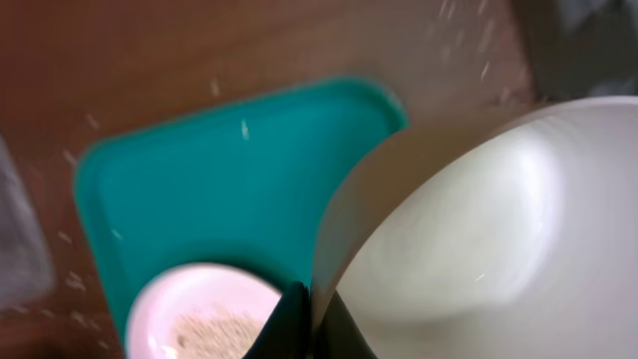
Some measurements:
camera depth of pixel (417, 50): 25.7 centimeters.
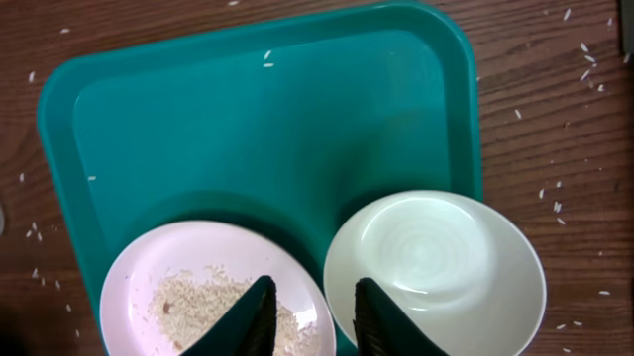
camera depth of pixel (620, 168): 20.9 centimeters.
